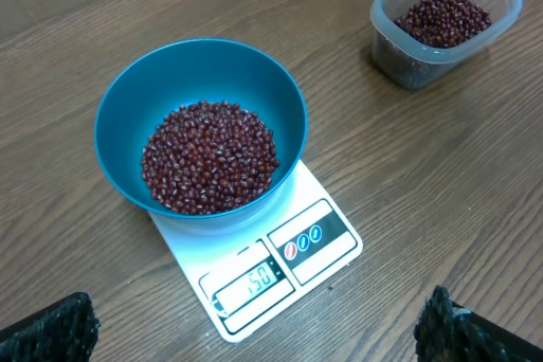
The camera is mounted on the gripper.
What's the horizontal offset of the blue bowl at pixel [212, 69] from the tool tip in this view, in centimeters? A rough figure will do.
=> Left 5 centimeters
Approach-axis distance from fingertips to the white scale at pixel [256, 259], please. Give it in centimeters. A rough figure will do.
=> 18 centimeters
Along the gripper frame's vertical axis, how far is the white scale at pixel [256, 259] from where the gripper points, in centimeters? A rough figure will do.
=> Down 12 centimeters
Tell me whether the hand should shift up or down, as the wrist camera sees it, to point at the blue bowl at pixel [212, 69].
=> Up
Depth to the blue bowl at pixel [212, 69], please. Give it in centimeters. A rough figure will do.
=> 32 centimeters
